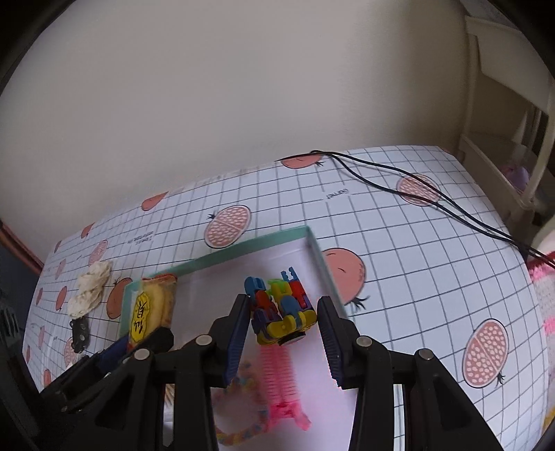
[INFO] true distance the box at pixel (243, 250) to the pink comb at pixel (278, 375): 0.123 m
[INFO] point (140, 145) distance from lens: 0.309 m
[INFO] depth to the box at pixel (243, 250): 0.210 m
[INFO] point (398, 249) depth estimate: 0.194 m
